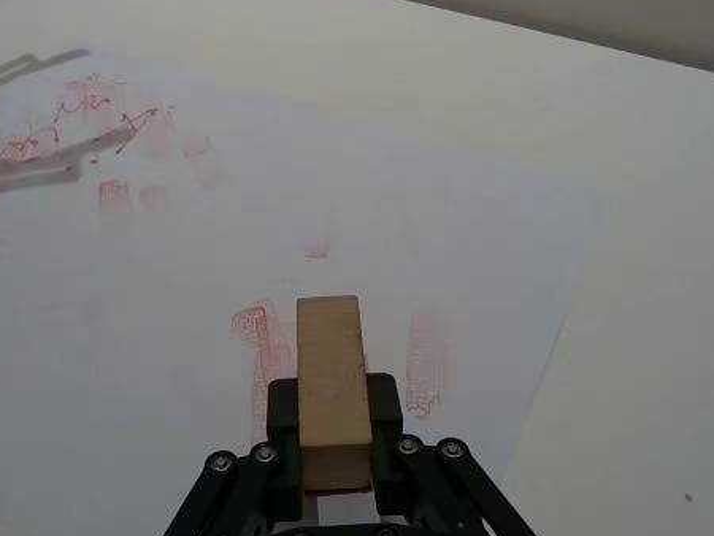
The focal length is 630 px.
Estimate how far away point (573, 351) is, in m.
0.21
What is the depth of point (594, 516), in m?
0.17
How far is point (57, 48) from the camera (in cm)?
33.6
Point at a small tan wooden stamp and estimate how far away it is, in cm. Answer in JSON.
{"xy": [332, 362], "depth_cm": 16.5}
